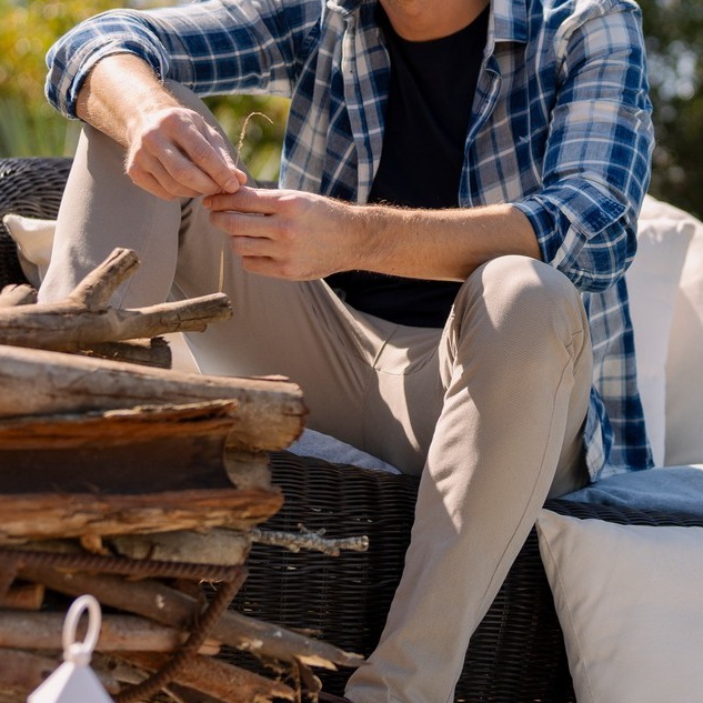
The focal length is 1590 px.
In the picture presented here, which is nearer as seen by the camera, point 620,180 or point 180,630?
point 180,630

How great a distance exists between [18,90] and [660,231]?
4333 mm

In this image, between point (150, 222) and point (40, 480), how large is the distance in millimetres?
624

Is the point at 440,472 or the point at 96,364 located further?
the point at 440,472

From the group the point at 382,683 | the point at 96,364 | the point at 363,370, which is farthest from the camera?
the point at 363,370

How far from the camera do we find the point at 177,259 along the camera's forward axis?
2.17m

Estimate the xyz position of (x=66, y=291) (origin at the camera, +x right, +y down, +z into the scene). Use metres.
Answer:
(-0.35, -0.07, 1.97)

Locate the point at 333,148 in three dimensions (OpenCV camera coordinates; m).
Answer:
(-0.03, -0.32, 2.47)

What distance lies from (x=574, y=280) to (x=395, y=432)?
0.32m

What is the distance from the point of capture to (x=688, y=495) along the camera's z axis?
7.35 feet

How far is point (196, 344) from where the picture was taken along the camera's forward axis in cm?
236

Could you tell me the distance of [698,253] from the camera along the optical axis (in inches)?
125

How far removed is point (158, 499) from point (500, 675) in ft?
2.35

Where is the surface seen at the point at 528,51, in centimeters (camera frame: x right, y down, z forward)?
(26, -44, 233)

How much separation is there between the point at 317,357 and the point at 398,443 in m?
0.18

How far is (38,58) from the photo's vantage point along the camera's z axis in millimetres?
6954

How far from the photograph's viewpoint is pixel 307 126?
248cm

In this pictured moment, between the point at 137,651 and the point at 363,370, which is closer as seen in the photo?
the point at 137,651

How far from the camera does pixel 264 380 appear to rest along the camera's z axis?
1653 millimetres

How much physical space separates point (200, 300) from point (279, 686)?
1.39 ft

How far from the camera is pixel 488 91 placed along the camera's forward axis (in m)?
2.35

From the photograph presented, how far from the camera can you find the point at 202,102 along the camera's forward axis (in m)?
2.14

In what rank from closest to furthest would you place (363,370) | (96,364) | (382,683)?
(96,364), (382,683), (363,370)
